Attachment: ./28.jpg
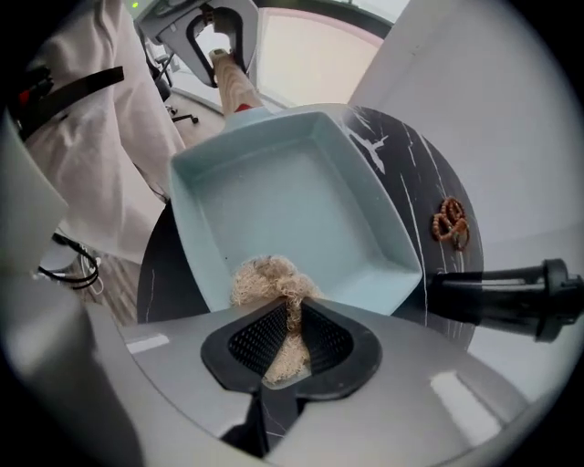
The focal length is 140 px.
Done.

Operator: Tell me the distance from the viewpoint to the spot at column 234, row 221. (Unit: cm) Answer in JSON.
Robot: {"estimate_cm": 12.0}
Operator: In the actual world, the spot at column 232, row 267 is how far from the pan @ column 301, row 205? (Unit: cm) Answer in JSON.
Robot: {"estimate_cm": 8.6}
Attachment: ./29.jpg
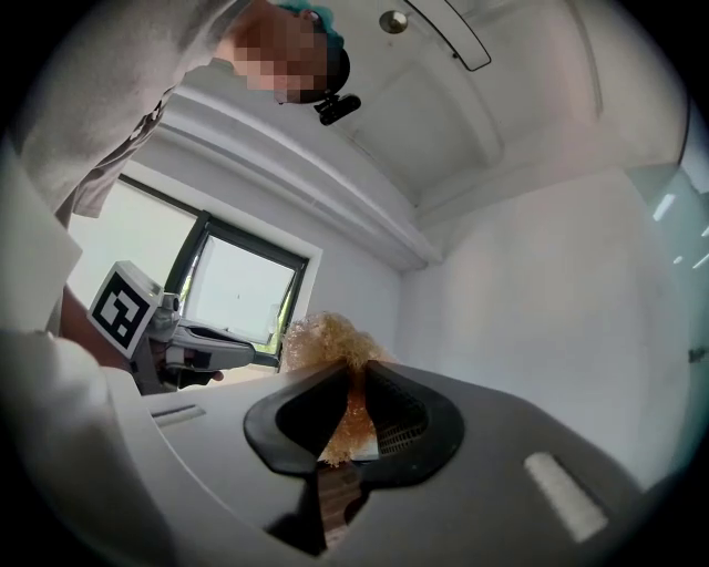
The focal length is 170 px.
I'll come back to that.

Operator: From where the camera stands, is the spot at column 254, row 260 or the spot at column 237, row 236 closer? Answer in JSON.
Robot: {"estimate": "spot at column 237, row 236"}
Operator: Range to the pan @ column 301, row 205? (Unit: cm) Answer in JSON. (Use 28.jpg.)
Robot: {"estimate_cm": 13.3}
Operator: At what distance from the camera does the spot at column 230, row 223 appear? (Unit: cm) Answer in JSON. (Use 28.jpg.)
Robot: {"estimate_cm": 11.9}
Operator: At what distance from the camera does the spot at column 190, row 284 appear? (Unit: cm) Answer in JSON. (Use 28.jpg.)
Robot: {"estimate_cm": 10.2}
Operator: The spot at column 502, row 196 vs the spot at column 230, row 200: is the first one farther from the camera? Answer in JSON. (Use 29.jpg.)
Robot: {"estimate": true}
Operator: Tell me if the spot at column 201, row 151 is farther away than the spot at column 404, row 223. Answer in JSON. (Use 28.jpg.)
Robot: {"estimate": false}
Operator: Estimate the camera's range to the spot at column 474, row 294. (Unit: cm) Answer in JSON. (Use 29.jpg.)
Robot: {"estimate_cm": 114.1}
